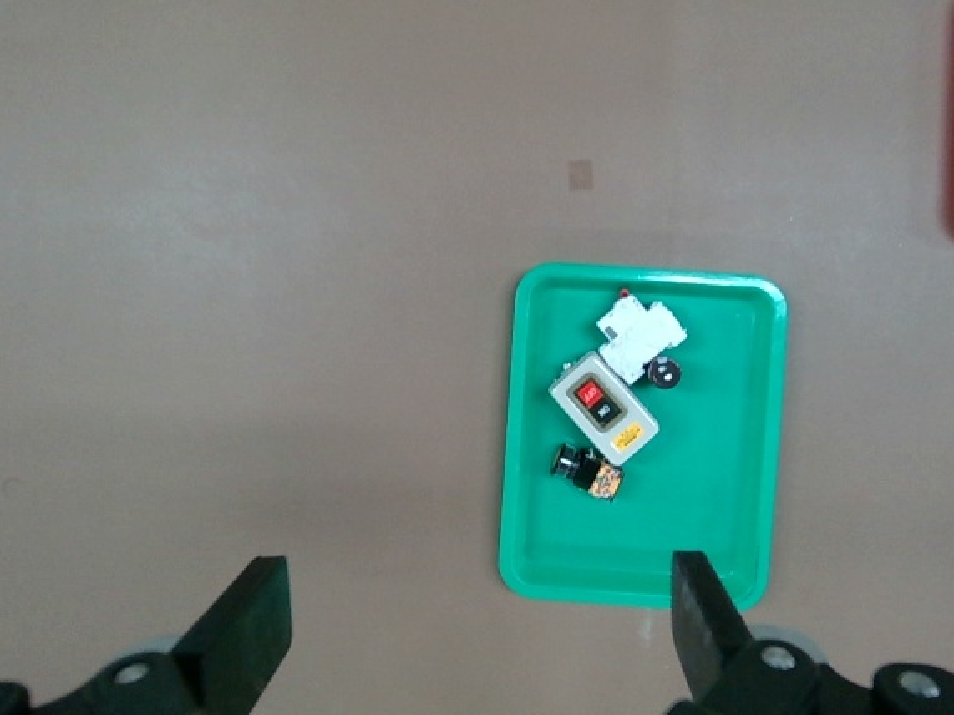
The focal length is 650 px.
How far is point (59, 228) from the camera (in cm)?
66.8
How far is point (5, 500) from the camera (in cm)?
67.7
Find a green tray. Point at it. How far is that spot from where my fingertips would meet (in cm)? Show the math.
Where the fingertips would meet: at (484, 566), depth ≈ 16.4 cm
Green tray: at (699, 485), depth ≈ 65.0 cm
Ahead = object depth - fingertip depth = 65.0 - 16.4 = 48.6 cm
Right of the fingertips ≈ 18.6 cm
Down from the fingertips ≈ 10.3 cm
Total distance = sqrt(ahead^2 + right^2 + down^2) = sqrt(48.6^2 + 18.6^2 + 10.3^2) = 53.0 cm
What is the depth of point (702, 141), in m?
0.645
